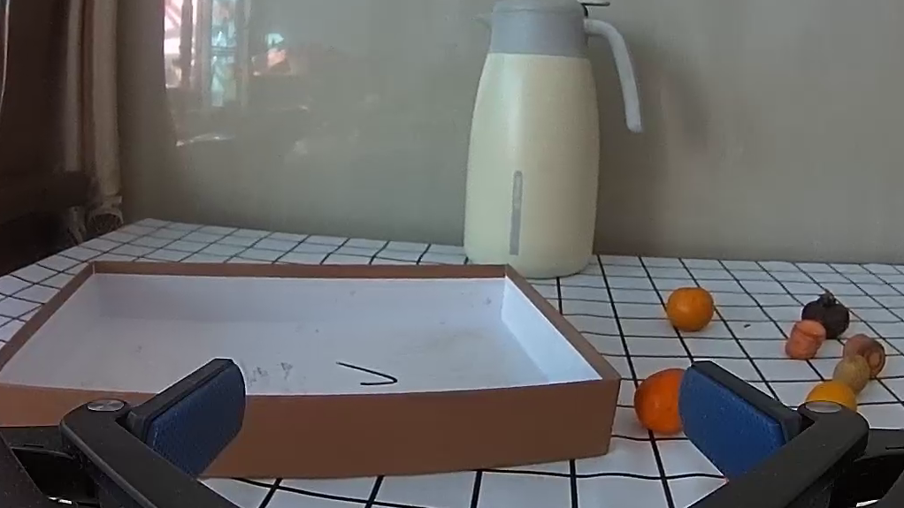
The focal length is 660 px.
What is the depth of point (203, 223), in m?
0.832
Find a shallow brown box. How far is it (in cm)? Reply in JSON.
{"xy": [368, 367], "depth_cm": 42.8}
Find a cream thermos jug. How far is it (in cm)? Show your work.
Position in the image: (531, 184)
Edges: (537, 276), (572, 1)
Size in the image = √((572 − 537)² + (276 − 1)²) = 277 px
True size ≈ 27.1 cm
Depth = focal length × true size ÷ size in the image = 660 × 27.1 ÷ 277 = 64.6 cm
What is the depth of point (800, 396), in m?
0.393
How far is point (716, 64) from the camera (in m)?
0.725
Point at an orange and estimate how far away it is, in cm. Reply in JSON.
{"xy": [658, 396], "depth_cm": 34.9}
